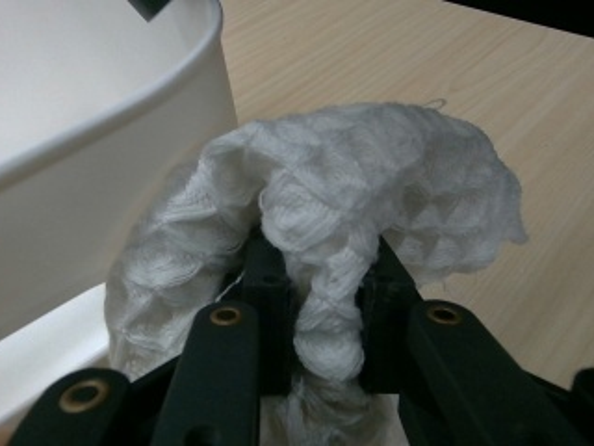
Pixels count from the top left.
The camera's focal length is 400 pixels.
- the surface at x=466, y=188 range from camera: 9.9 cm.
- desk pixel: x=554, y=158
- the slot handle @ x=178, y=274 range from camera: Can't see any slot handle.
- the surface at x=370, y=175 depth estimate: 8.5 cm.
